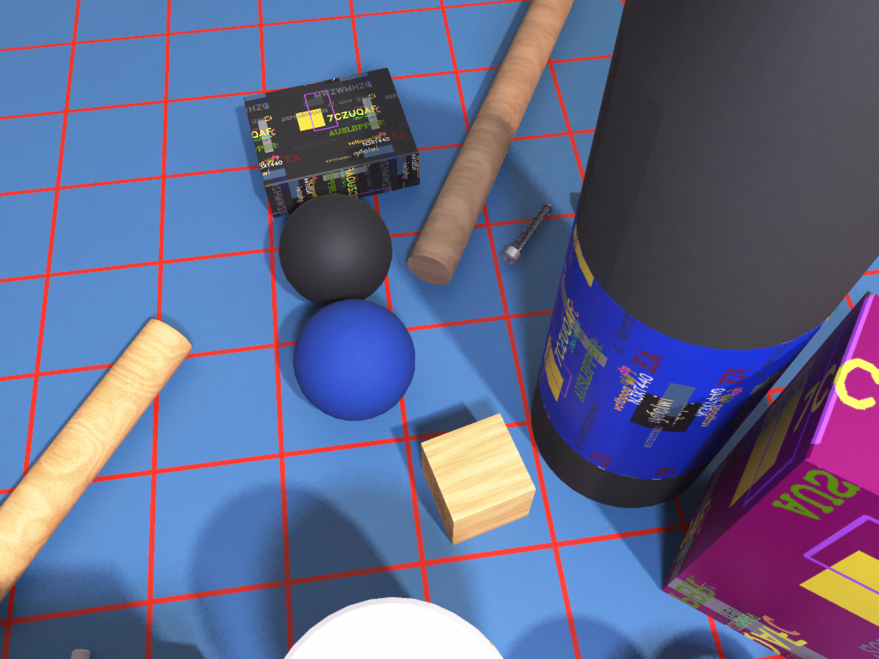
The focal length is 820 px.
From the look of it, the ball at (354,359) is 356 millimeters from the camera.
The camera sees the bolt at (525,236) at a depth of 445 millimeters.
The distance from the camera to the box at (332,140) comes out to 451 millimeters.
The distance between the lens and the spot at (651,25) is 188 millimeters.
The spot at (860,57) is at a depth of 162 millimeters.
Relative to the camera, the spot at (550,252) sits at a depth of 449 millimeters.
